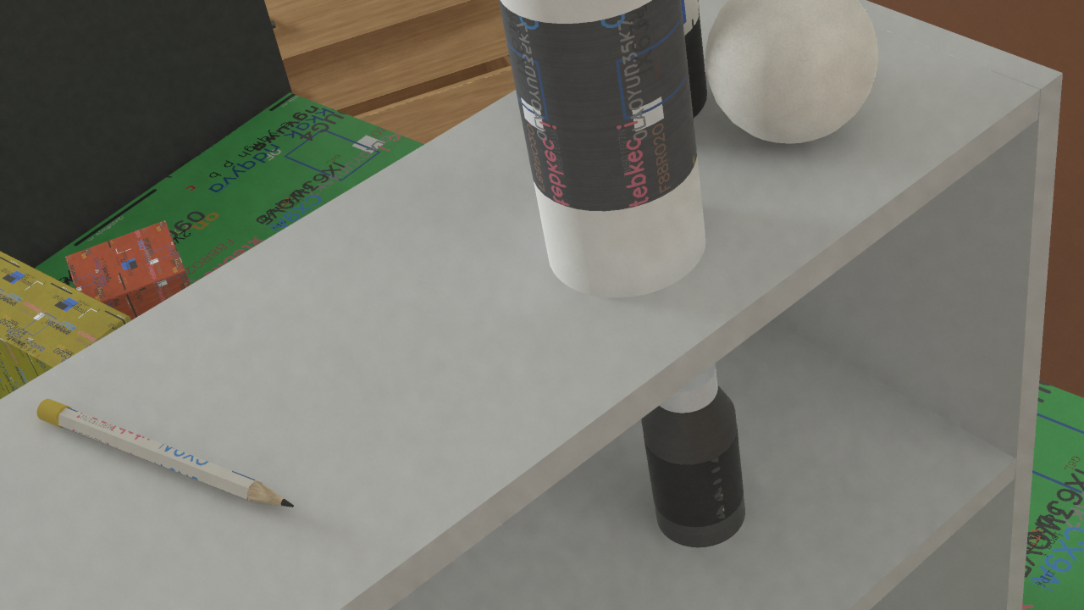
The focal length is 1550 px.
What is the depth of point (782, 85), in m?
0.578
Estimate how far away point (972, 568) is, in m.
0.840
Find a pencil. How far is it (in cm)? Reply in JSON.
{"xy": [158, 453], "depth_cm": 52.8}
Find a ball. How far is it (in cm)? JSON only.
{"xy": [791, 65], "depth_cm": 57.5}
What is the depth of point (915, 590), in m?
0.897
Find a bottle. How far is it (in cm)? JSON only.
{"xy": [695, 464], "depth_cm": 71.1}
